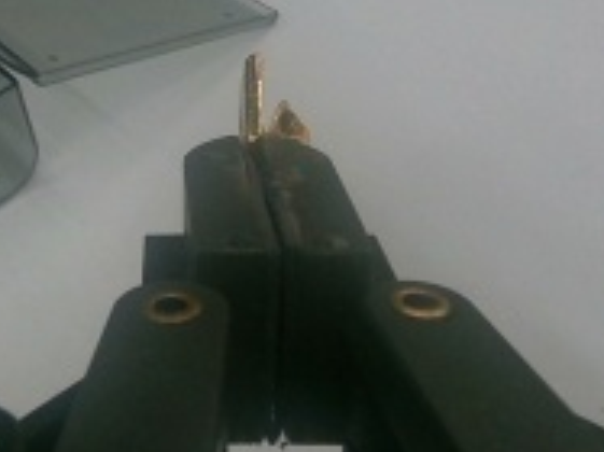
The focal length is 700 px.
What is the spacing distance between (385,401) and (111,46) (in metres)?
0.257

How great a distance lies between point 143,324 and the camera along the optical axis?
0.072m

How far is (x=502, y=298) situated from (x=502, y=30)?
133mm

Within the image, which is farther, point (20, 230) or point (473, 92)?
point (473, 92)

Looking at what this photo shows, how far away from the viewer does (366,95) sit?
0.281 m

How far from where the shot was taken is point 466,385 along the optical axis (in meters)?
0.067

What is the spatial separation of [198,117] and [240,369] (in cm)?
19.9

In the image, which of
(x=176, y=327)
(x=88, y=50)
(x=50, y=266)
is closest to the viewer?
(x=176, y=327)

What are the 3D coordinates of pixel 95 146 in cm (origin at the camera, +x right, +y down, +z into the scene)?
(-7.9, -3.0, 25.8)

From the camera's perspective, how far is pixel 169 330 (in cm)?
7.1

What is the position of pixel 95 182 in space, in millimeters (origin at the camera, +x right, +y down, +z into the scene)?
(-75, -16, 248)

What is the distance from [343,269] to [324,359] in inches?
0.44

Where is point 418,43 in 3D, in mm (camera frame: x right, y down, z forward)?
(47, -76, 300)

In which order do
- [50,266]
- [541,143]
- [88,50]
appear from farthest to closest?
[88,50] → [541,143] → [50,266]

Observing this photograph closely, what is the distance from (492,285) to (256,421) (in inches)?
6.17

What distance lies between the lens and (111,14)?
0.306 m

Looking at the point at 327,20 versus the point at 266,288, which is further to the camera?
the point at 327,20

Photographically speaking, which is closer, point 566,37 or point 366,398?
point 366,398

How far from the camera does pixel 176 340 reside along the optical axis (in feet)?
0.229

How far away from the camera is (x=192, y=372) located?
6.5cm

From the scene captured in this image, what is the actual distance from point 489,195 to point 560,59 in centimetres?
8.1

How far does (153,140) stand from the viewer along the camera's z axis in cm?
26.2

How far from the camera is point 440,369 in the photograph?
0.068 meters
